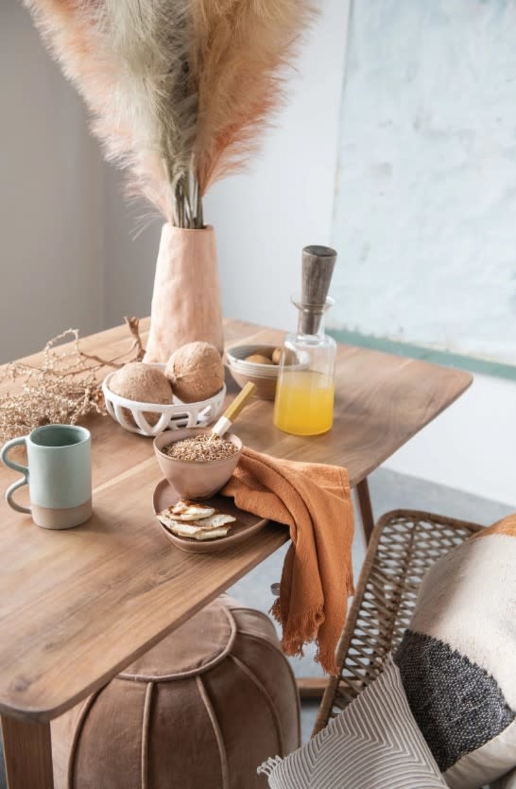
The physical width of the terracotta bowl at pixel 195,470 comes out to 0.10 m.
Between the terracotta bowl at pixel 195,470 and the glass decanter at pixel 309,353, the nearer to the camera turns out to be the terracotta bowl.
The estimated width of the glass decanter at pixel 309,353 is 0.08 m.
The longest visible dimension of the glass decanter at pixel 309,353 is 0.28 m.
